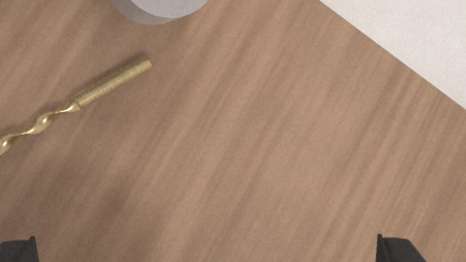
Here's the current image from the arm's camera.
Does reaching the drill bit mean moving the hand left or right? It's left for the drill bit.
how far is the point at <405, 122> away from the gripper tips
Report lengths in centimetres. Something like 15.9cm.
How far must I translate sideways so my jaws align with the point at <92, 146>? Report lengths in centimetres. 4.8cm left to line up with the point at <92, 146>.
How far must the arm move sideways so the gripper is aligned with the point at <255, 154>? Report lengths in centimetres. Just about 0.7cm right.
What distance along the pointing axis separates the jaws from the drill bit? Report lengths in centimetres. Something like 8.9cm.
